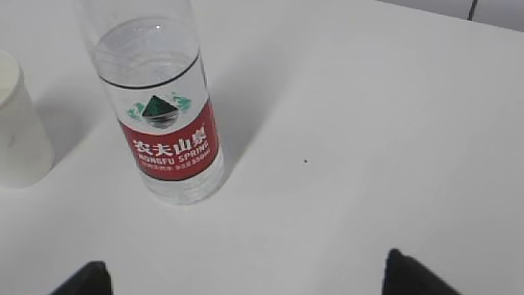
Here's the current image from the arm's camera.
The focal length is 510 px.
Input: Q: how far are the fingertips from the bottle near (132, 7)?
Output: approx. 7.5 in
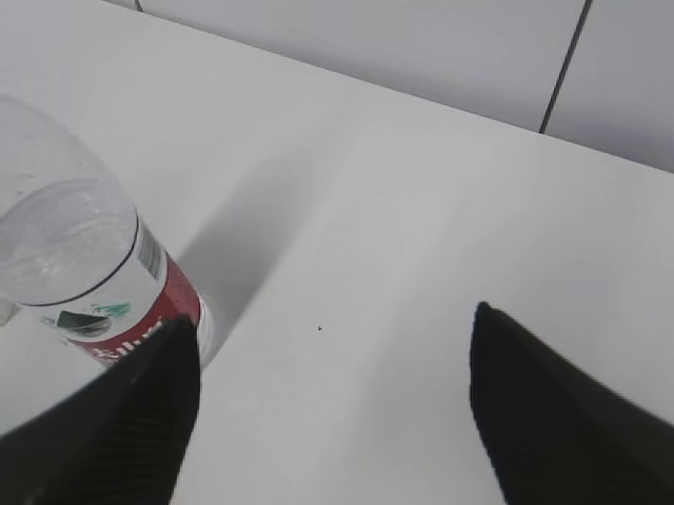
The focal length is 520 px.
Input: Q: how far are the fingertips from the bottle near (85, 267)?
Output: approx. 5.0 in
